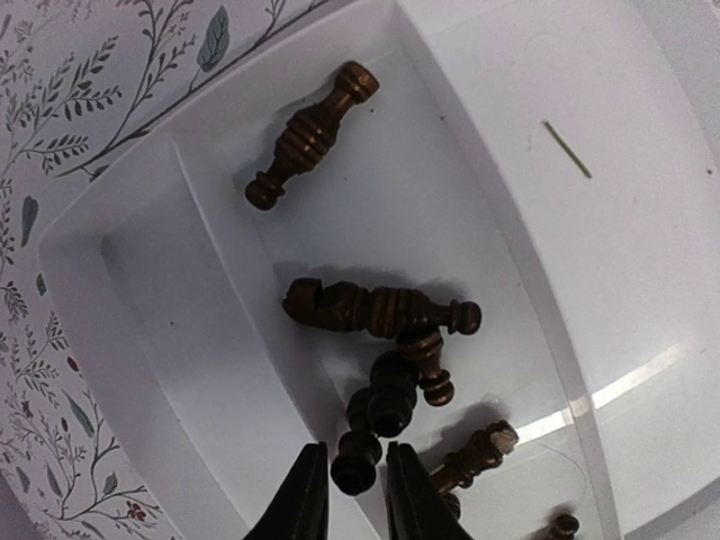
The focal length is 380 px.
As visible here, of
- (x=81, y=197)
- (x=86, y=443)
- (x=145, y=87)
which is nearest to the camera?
(x=81, y=197)

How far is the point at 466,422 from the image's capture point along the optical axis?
13.1 centimetres

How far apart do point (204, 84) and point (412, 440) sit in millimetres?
164

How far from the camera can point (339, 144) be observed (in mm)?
130

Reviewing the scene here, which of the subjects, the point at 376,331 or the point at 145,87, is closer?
the point at 376,331

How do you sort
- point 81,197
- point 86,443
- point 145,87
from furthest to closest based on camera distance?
point 86,443, point 145,87, point 81,197

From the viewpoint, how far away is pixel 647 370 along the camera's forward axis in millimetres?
117

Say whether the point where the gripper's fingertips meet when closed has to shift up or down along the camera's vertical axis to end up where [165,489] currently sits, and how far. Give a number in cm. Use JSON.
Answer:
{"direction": "down", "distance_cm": 4.0}

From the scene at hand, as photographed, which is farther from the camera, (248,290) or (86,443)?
(86,443)

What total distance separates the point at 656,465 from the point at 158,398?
226 mm

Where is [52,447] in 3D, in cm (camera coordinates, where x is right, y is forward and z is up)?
(-20.5, 18.2, -12.3)

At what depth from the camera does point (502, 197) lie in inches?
4.31

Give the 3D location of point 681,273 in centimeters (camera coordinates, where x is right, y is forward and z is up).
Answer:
(12.5, 11.2, -0.4)

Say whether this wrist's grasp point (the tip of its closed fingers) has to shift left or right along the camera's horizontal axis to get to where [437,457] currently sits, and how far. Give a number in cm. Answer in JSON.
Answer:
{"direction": "right", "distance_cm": 3.1}

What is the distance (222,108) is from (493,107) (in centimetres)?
9.1

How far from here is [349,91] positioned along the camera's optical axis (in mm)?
117

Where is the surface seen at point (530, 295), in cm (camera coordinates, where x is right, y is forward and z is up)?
(5.9, 12.1, -1.0)

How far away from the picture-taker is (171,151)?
0.388 feet

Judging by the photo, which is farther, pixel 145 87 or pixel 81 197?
pixel 145 87

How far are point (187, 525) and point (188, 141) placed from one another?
0.149m

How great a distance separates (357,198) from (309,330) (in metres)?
0.050

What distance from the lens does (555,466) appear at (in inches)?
5.00

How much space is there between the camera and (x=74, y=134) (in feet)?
0.500

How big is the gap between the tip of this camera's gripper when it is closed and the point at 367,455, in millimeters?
3

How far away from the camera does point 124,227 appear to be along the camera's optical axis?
14.8 cm

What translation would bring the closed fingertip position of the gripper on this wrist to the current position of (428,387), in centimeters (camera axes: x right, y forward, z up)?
(2.3, 2.7, 1.1)

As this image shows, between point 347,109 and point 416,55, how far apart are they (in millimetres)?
30
